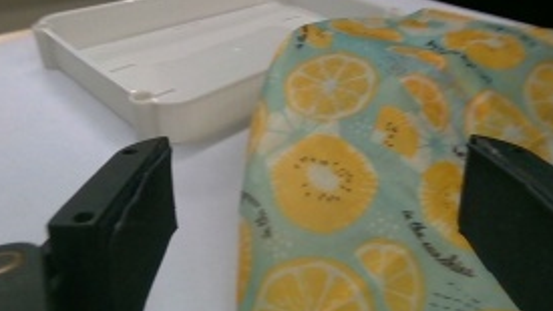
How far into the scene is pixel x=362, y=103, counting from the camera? 225 mm or so.
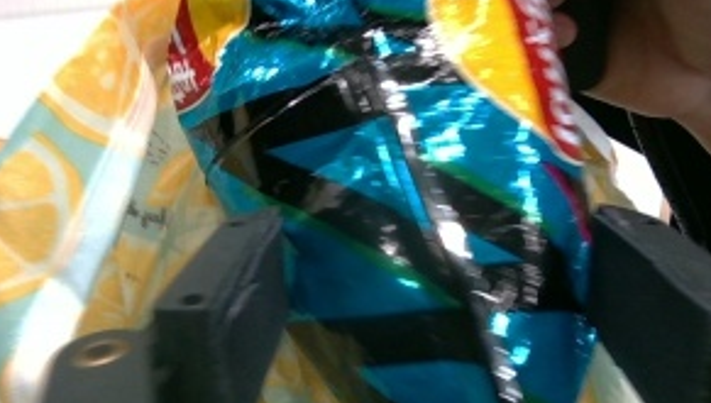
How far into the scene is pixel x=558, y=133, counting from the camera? 93 mm or so.
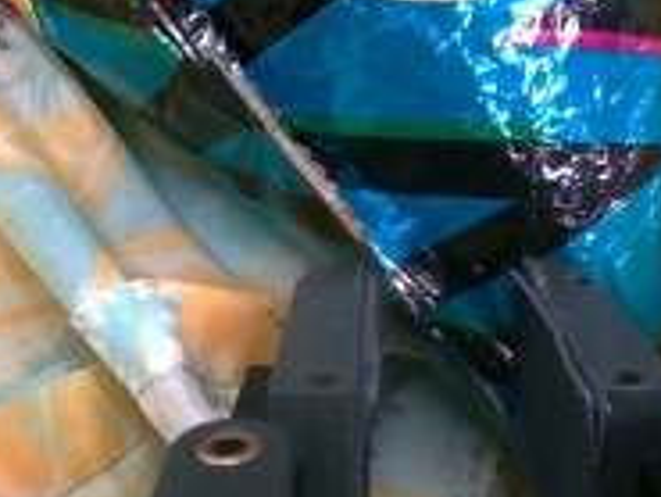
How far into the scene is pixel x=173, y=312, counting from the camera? 99 mm or so.
